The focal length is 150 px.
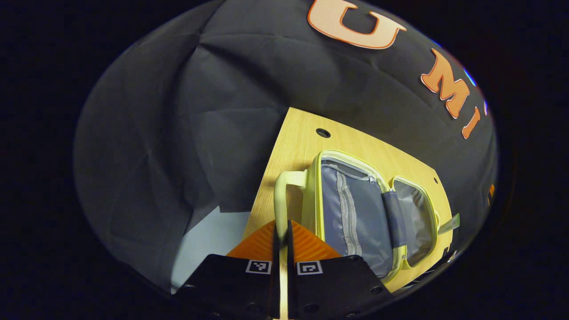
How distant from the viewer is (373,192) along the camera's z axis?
289 millimetres

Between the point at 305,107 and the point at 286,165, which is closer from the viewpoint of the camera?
the point at 286,165

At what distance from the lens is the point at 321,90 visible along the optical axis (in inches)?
19.58

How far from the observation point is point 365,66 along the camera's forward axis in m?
0.370

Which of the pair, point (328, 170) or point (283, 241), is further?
point (328, 170)

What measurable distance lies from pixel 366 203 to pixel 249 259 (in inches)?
11.28

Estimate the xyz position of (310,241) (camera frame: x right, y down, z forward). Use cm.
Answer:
(2.2, 7.2, 9.7)

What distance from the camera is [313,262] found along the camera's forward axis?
0.208ft

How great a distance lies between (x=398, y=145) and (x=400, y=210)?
50.6cm

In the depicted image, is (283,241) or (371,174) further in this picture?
(371,174)

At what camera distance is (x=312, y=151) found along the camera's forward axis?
41.3 cm

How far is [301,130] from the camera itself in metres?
0.483

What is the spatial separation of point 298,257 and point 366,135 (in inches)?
26.53

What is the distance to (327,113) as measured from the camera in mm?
583

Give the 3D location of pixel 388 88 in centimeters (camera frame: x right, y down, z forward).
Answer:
(43.0, -34.5, 38.7)

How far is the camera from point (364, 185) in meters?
0.299

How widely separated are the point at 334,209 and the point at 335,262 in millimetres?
209

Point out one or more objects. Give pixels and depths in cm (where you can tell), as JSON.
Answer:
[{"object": "light wooden counter", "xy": [302, 133], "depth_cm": 46.8}, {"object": "grey mesh pocket", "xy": [351, 209]}]
